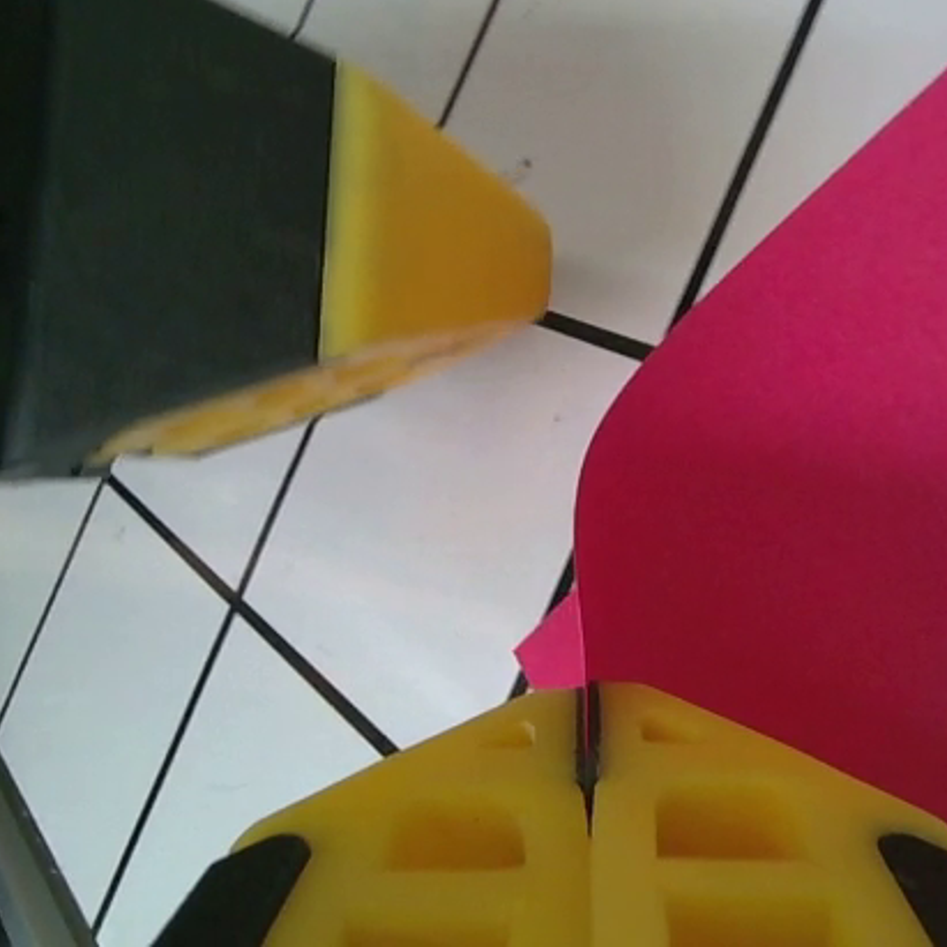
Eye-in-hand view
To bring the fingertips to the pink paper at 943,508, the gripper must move 50 millimeters right, 2 millimeters up and 40 millimeters forward.
